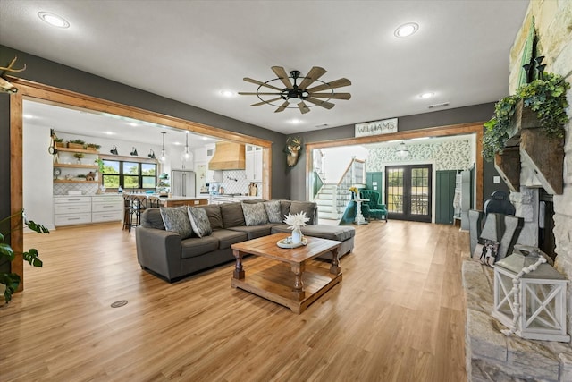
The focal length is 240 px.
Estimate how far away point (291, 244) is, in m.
2.939
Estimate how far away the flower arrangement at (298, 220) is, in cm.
293.9
